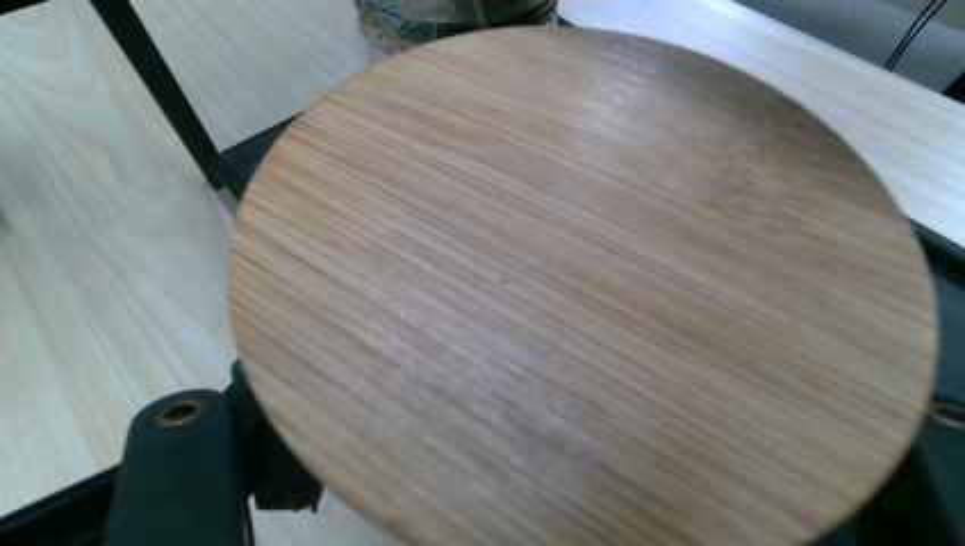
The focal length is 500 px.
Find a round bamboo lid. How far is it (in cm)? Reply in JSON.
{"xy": [570, 283], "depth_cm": 6.5}
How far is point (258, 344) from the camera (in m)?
0.063
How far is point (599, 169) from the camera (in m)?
0.074
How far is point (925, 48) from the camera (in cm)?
122.0
